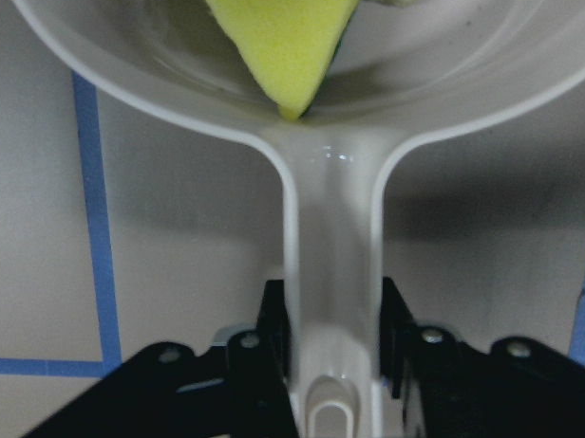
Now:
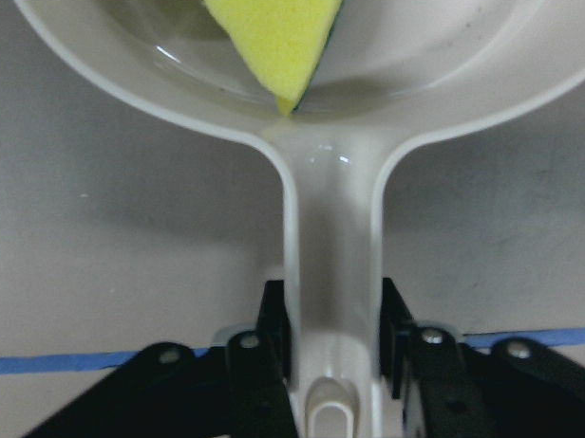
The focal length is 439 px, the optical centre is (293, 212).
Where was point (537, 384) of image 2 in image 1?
on the gripper
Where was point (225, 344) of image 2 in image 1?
on the gripper
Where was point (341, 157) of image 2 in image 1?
moved
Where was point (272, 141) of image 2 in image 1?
moved
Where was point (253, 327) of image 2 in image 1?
on the gripper
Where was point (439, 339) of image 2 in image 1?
on the gripper
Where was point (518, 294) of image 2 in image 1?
out of view
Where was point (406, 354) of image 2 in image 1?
on the gripper
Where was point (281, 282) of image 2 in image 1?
on the gripper
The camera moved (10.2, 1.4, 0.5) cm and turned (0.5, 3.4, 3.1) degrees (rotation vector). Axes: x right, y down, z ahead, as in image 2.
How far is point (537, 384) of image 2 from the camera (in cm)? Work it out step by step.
Match in image 1: it moves with the camera, so can't triangulate
Depth by eye ≈ 9.7 cm
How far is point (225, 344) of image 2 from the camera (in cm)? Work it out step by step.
Match in image 1: it moves with the camera, so can't triangulate
Depth by eye ≈ 11.1 cm
